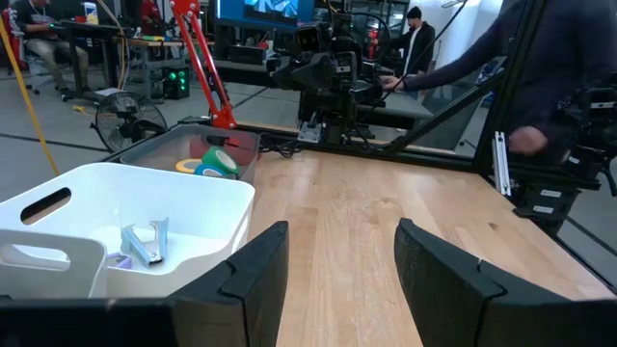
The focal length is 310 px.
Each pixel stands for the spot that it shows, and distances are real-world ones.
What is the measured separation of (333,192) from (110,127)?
254.2cm

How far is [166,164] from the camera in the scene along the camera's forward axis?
1.608 feet

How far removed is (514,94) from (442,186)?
263 mm

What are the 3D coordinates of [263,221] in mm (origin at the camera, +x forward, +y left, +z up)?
(435, 66, -62)

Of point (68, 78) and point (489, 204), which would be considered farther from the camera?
point (68, 78)

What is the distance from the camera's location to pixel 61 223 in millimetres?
313

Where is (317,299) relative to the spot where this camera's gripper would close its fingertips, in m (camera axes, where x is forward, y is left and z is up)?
(0.204, 0.003, -0.104)

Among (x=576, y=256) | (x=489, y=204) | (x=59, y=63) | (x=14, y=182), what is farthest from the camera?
(x=59, y=63)

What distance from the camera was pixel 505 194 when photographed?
0.644 metres

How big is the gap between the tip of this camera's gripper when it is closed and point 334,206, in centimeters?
39.2

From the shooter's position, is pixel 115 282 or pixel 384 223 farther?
pixel 384 223

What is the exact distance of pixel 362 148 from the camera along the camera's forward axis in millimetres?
744

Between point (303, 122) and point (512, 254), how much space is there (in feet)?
1.996

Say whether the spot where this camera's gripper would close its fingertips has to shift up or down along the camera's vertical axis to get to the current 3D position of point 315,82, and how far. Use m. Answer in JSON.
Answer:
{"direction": "up", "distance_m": 0.182}

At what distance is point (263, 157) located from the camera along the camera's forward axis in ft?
2.182

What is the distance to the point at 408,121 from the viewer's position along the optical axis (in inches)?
40.77

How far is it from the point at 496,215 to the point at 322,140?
0.403m

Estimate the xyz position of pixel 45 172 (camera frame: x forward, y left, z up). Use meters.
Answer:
(2.307, 1.980, 0.036)

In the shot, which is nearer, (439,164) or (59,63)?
(439,164)

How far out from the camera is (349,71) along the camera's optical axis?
54.8cm

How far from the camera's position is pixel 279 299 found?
0.088 metres

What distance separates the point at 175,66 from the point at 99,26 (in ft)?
3.393

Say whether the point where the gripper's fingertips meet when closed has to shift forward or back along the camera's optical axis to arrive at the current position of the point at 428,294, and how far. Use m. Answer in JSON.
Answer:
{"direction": "back", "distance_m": 0.029}

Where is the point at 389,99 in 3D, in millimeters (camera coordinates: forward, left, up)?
(1139, -289, 282)

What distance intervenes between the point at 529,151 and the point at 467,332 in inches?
33.37

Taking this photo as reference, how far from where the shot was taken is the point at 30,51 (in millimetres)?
4290

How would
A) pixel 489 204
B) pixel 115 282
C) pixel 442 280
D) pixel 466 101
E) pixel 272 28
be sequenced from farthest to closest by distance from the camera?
pixel 272 28 → pixel 466 101 → pixel 489 204 → pixel 115 282 → pixel 442 280
